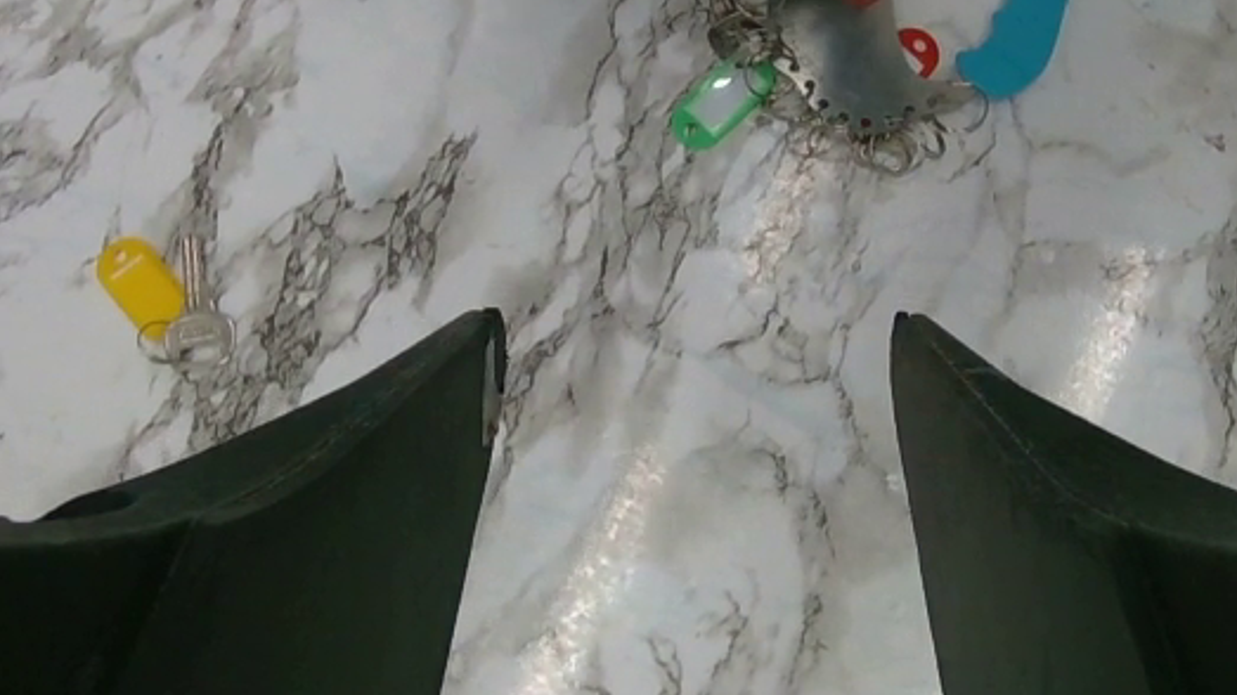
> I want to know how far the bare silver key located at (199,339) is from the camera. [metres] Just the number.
0.359
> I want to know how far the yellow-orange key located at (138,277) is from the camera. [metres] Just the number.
0.366
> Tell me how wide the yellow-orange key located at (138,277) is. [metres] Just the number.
0.024
